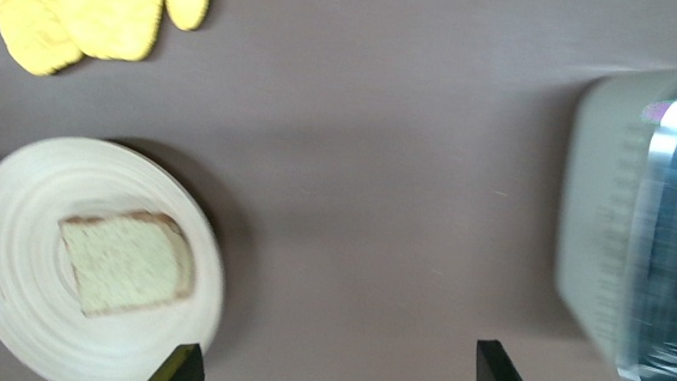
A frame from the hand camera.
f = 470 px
Which side of the fingers is the toaster seen at (668, 252) on, and how far over? (in m)
Right: 0.207 metres
How much more must the gripper move forward for its fingers to be level with the toaster seen at (668, 252)? (in m)
0.137 metres
